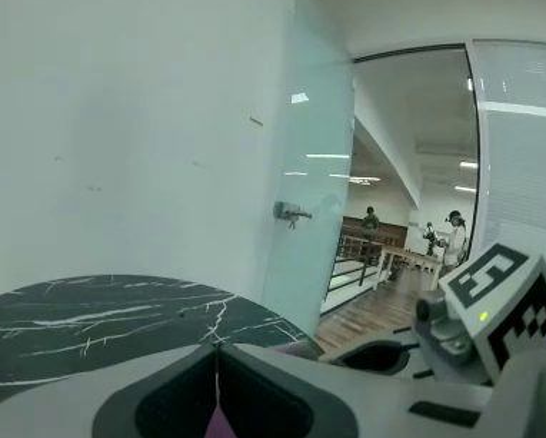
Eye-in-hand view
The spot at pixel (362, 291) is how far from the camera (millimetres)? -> 3119
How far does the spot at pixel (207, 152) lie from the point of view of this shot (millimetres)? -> 816
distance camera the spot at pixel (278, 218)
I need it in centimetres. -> 93.8
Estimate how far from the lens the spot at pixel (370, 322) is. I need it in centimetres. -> 230.8
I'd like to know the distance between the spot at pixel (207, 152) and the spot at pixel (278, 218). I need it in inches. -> 15.7
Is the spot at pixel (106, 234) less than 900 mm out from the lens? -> Yes
